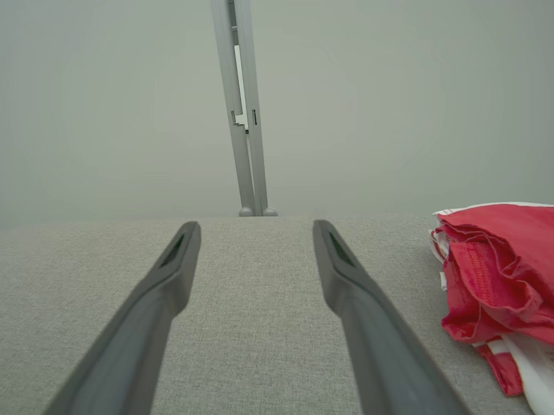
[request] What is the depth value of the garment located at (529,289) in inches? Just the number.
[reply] 7.5
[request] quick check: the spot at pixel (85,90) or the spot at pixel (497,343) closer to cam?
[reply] spot at pixel (497,343)
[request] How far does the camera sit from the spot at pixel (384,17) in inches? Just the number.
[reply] 22.8
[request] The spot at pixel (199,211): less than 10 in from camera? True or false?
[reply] false
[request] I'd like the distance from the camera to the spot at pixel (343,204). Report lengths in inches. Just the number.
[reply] 29.9
